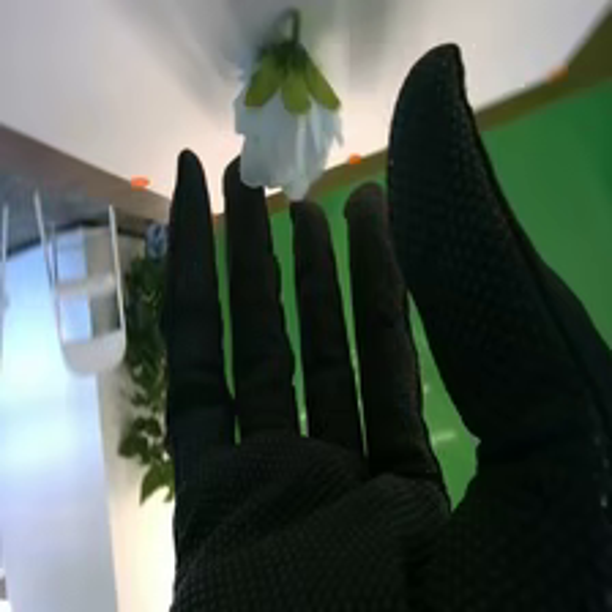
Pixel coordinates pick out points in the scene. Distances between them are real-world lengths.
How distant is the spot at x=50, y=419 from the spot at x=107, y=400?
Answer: It comes to 17.1 inches.
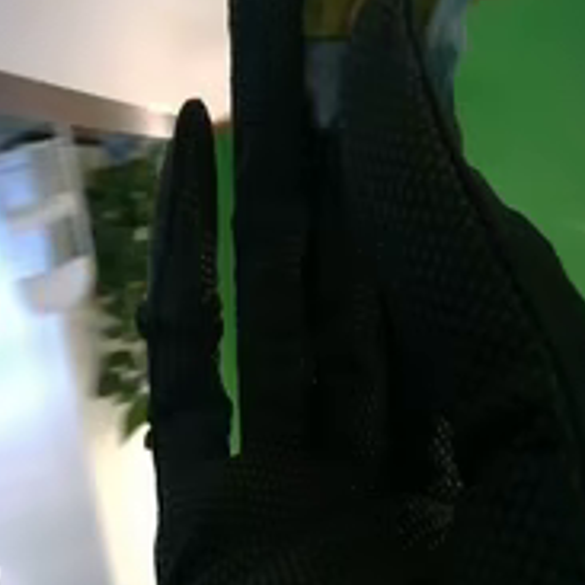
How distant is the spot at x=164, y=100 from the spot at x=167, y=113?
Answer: It comes to 0.7 inches.
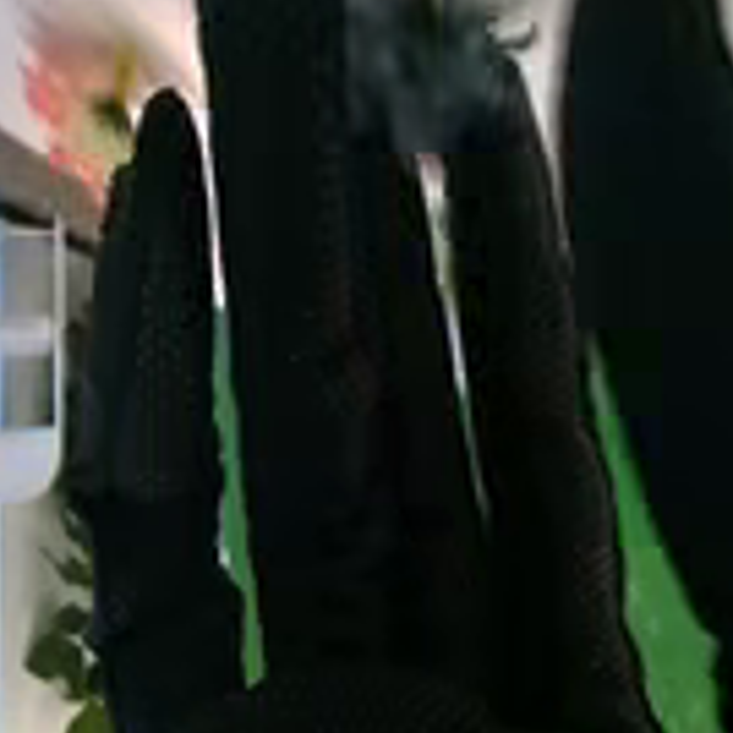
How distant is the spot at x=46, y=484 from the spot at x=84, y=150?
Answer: It comes to 110.4 inches.
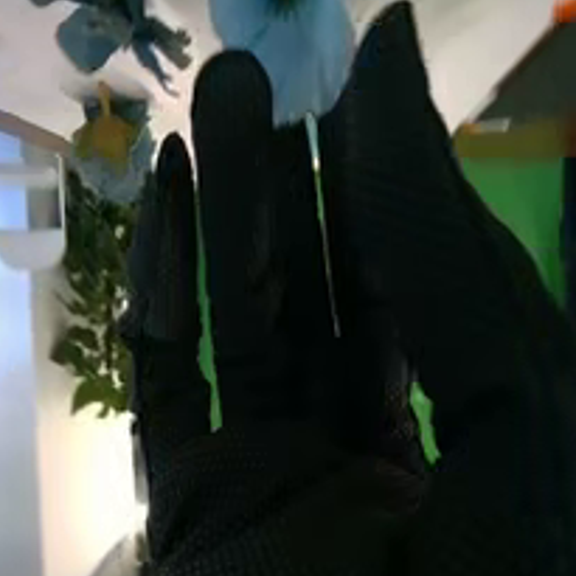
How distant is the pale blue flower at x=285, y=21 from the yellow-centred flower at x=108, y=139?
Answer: It comes to 4.9 inches.
